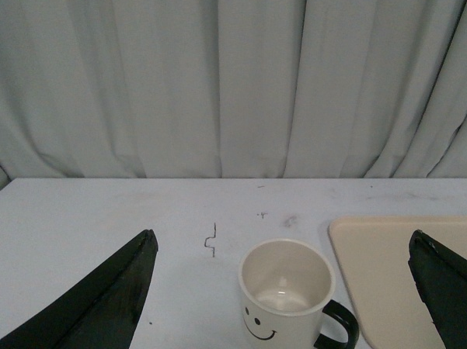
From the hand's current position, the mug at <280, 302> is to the right.
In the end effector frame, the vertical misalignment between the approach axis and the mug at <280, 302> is 25.5 centimeters down.
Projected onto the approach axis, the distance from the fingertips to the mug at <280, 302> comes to 16.1 centimeters.
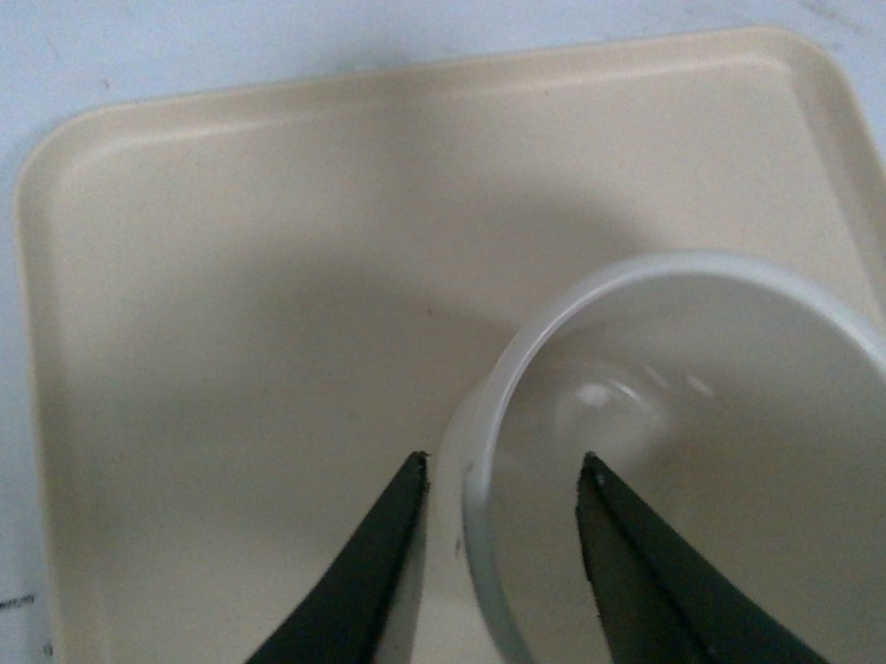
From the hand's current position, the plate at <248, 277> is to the left.
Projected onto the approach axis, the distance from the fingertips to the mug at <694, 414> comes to 5.5 centimeters.
